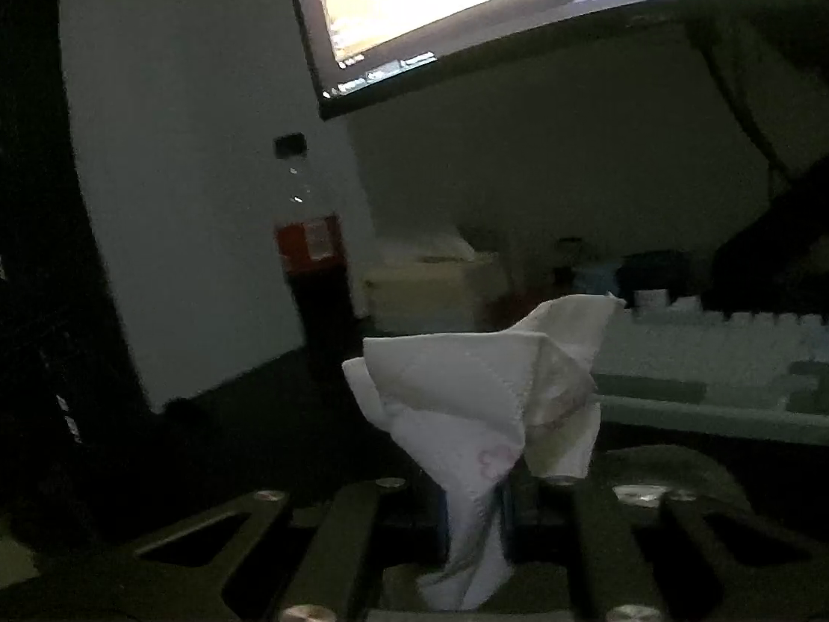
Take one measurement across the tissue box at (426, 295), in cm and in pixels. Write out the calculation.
Actual size ≈ 16.2 cm
Endpoints: (368, 301), (508, 289)
Size in the image = sqrt((508 - 368)^2 + (301 - 289)^2) = 141 px
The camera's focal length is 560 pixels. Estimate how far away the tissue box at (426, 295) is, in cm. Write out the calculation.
Depth = focal length * actual size / size in the image = 560 * 16.2 / 141 = 64.3 cm
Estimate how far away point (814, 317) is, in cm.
36.0
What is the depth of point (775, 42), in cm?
42.0
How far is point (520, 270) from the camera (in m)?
0.709
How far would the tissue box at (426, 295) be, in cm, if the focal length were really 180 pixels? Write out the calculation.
Depth = focal length * actual size / size in the image = 180 * 16.2 / 141 = 20.7 cm
